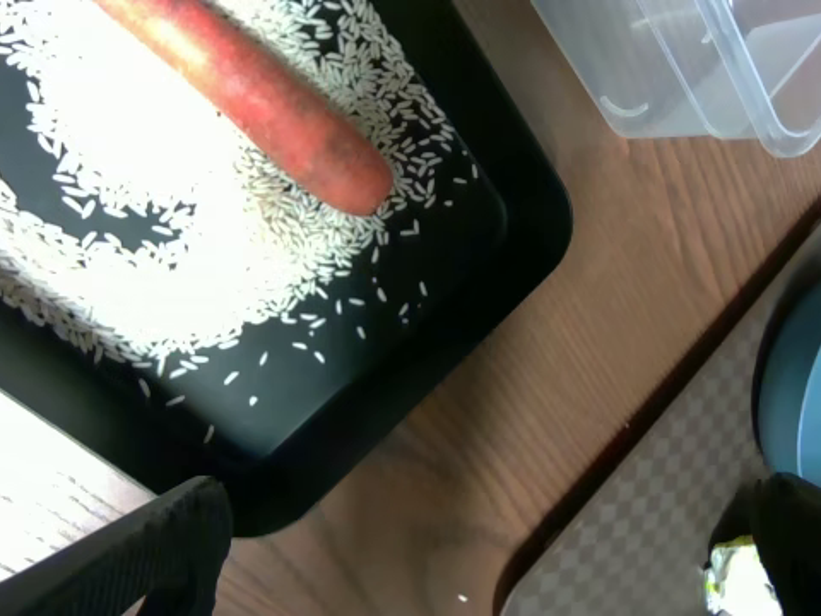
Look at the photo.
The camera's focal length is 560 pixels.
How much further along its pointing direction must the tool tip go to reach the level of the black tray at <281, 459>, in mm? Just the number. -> 109
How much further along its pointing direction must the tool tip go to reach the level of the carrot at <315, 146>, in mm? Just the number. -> 126
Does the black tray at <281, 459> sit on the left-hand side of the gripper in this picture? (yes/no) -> yes
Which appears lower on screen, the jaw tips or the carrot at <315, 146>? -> the jaw tips
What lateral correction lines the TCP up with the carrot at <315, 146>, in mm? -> left 61
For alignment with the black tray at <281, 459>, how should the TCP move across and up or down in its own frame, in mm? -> left 88, down 85
